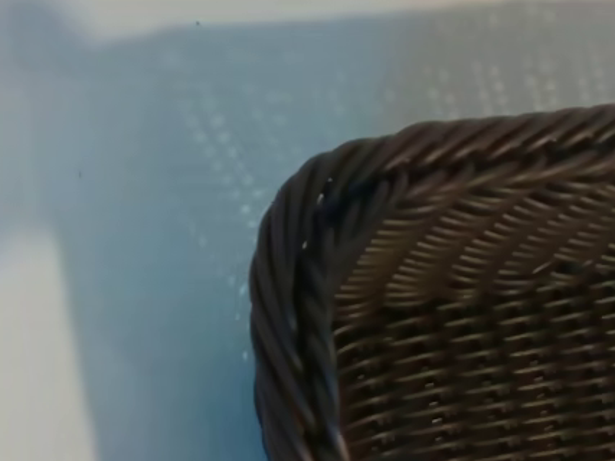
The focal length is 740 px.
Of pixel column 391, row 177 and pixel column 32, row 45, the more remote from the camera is pixel column 32, row 45.
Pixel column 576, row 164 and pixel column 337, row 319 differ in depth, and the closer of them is pixel column 576, row 164.
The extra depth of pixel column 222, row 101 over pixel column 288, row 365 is 1.8 in.
